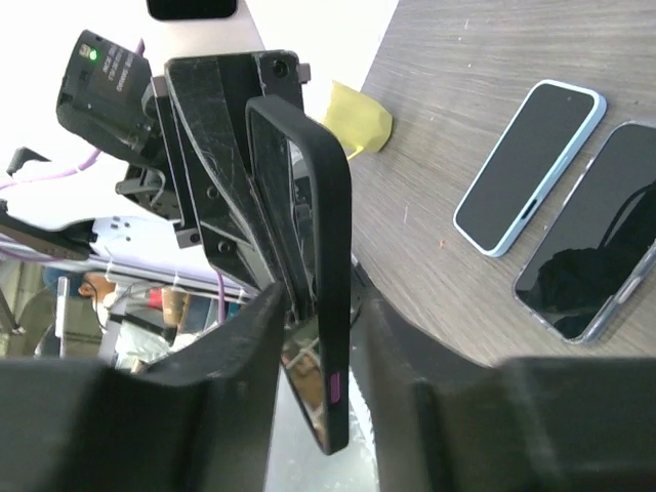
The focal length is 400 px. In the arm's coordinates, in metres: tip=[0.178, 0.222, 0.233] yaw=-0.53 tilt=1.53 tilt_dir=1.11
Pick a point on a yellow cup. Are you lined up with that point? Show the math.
Yellow cup: pixel (356, 118)
Going straight down, the gripper lands at: (645, 380)
Gap right in the picture ~ -0.171 m
Gap up in the picture ~ 0.388 m
Picture right, in the arm's axes = (cos(yaw), sin(yaw)) = (cos(-0.53), sin(-0.53)) = (0.863, -0.506)
Picture up, in the arm's axes = (-sin(yaw), cos(yaw)) = (0.506, 0.863)
Move = gap right * picture right + gap up * picture up = -0.171 * (0.863, -0.506) + 0.388 * (0.506, 0.863) = (0.049, 0.421) m
New position = tip + move = (0.178, 0.222) + (0.049, 0.421) = (0.227, 0.643) m
Distance to move = sqrt(0.049**2 + 0.421**2) = 0.424 m
Lined up (within 0.02 m)? 0.424 >= 0.02, so no
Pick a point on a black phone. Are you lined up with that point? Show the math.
Black phone: pixel (299, 190)
Going straight down, the gripper lands at: (645, 380)
Gap right in the picture ~ -0.004 m
Gap up in the picture ~ 0.051 m
Picture right, in the arm's axes = (cos(yaw), sin(yaw)) = (cos(-0.53), sin(-0.53)) = (0.863, -0.506)
Picture up, in the arm's axes = (-sin(yaw), cos(yaw)) = (0.506, 0.863)
Move = gap right * picture right + gap up * picture up = -0.004 * (0.863, -0.506) + 0.051 * (0.506, 0.863) = (0.022, 0.046) m
New position = tip + move = (0.178, 0.222) + (0.022, 0.046) = (0.200, 0.268) m
Distance to move = sqrt(0.022**2 + 0.046**2) = 0.051 m
Lined up (within 0.02 m)? 0.051 >= 0.02, so no
